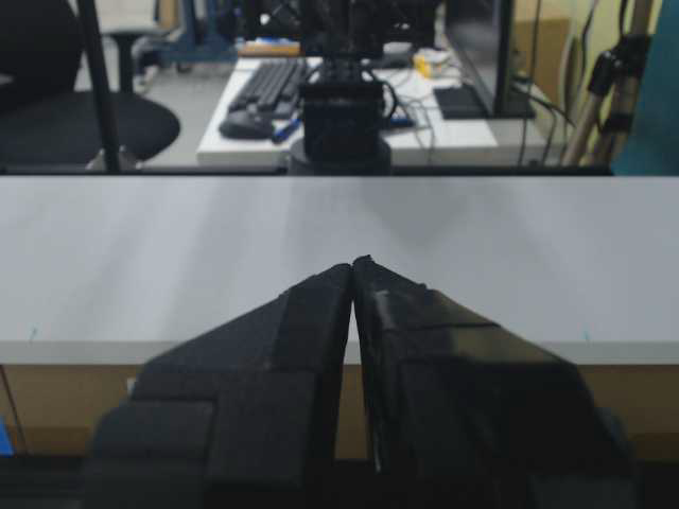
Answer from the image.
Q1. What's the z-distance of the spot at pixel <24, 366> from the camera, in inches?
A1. Close to 14.9 inches.

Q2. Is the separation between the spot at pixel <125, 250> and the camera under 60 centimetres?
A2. Yes.

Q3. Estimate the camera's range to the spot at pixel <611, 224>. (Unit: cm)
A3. Somewhere near 48.2 centimetres.

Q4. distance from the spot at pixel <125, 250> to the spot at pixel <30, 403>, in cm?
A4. About 10.7 centimetres apart.

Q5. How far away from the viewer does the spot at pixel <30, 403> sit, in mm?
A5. That's 395 millimetres.

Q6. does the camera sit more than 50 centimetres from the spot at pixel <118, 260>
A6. No.

